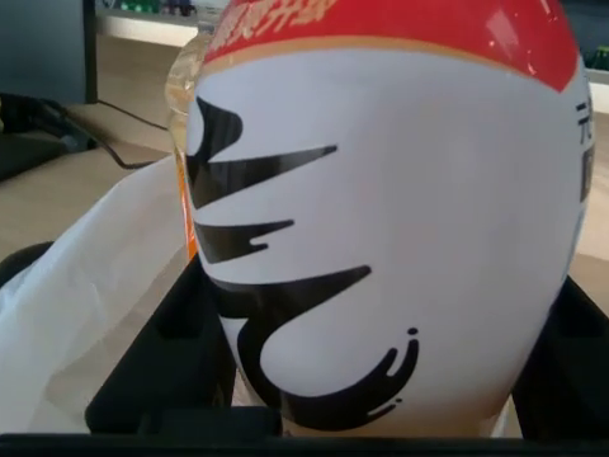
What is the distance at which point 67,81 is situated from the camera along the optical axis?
0.395 metres

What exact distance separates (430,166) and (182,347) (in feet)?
0.186

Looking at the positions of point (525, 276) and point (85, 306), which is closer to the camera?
point (525, 276)

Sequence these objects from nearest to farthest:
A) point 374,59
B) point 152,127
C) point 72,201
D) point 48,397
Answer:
point 374,59 → point 48,397 → point 72,201 → point 152,127

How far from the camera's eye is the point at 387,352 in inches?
2.67

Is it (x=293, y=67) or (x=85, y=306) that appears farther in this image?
(x=85, y=306)

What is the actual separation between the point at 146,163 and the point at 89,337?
336 mm

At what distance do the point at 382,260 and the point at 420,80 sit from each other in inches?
0.99

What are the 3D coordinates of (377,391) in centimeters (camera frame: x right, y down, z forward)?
(1.3, 2.8, 7.2)

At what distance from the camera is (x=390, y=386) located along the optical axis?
0.234 ft

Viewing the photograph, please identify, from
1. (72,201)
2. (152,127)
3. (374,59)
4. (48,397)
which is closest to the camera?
(374,59)

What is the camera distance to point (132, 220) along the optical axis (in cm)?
24.6

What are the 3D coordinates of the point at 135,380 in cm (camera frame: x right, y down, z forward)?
(-2.9, 2.6, 7.4)

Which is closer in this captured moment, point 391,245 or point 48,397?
point 391,245

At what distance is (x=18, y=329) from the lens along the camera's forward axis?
0.644 feet

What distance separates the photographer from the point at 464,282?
0.204 feet

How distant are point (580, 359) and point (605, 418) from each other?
0.040ft

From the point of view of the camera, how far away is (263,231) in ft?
0.209

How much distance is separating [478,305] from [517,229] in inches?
0.53

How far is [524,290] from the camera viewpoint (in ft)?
0.214

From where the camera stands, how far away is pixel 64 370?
22.5 cm

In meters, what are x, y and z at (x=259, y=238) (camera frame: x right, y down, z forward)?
(-0.007, 0.002, 0.064)
